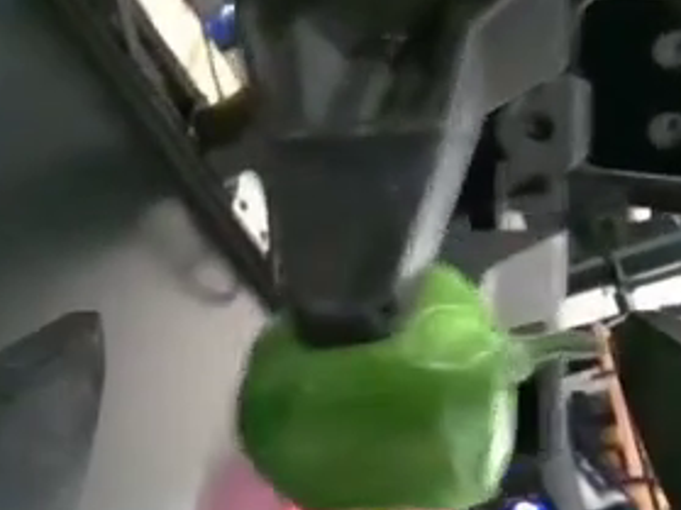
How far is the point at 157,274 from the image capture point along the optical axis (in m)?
0.505

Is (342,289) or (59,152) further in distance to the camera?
(59,152)

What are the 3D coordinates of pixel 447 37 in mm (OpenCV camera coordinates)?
(17, -35, 129)

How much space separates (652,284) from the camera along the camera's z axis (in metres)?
4.911

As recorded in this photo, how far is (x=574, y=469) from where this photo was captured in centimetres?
343.5

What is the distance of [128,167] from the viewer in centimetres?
51.1

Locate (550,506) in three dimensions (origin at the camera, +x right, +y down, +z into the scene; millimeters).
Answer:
(829, 996, 3251)

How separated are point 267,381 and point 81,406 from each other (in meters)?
0.023

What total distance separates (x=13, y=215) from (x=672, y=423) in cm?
36.5

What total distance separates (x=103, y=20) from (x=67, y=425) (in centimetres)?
45.8

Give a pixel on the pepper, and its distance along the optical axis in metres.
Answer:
[384,406], 0.093 metres

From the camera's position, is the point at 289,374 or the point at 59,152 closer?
the point at 289,374

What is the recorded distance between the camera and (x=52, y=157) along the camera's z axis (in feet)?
1.451

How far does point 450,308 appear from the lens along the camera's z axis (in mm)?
102

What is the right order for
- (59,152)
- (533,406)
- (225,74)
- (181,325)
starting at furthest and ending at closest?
(225,74) > (181,325) > (59,152) > (533,406)

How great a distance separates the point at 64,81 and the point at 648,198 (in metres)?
0.386

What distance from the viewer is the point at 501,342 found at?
0.100 m

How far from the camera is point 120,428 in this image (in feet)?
1.396
